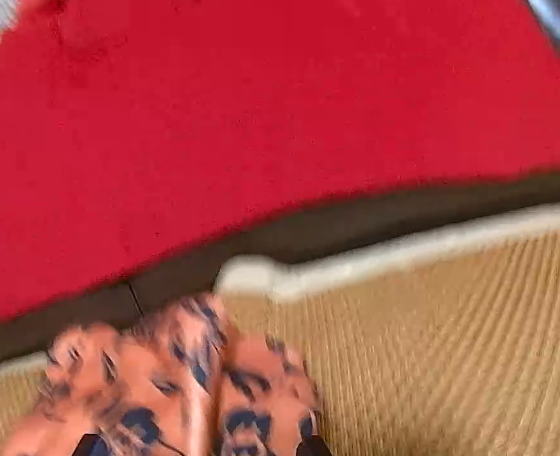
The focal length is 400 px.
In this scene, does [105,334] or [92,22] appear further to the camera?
[92,22]

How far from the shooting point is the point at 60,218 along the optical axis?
0.455m

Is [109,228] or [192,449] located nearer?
[192,449]

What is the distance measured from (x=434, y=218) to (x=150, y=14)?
441mm

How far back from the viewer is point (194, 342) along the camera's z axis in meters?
0.173

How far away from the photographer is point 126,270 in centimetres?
44.0

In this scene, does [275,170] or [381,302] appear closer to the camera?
[381,302]

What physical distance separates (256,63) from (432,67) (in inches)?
8.06

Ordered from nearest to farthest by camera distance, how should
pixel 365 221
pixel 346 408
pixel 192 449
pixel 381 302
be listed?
pixel 192 449
pixel 346 408
pixel 381 302
pixel 365 221

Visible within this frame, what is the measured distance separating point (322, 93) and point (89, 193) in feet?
0.995

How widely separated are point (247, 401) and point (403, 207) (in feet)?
1.001

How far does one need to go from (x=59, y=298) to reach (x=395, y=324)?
0.412 meters

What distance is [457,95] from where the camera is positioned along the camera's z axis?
1.342ft

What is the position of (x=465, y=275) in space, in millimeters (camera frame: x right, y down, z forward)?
(155, 29, 301)

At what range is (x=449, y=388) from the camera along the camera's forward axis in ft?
0.666

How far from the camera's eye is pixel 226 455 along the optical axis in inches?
5.22

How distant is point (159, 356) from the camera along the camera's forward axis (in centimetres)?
17.8

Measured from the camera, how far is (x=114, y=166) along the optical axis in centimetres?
45.3

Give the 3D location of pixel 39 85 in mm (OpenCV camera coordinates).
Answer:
(-337, -239, 491)

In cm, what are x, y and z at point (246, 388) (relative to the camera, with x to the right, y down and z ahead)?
(-1.4, 7.1, 16.4)

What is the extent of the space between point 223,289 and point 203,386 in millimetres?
226

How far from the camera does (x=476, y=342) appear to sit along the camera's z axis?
230 millimetres

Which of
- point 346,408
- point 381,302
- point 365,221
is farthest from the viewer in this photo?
point 365,221
